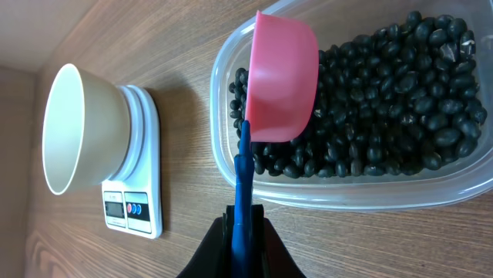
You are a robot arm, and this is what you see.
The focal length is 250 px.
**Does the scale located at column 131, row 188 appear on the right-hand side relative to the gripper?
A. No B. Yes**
A

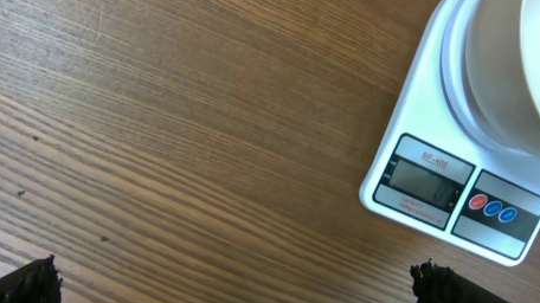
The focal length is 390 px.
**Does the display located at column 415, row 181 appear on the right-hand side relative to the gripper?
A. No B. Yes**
B

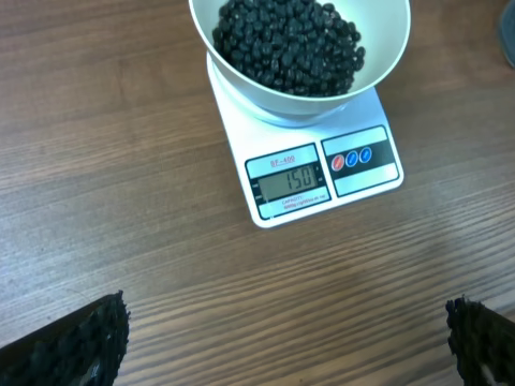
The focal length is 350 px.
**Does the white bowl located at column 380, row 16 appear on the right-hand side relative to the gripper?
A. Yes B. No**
A

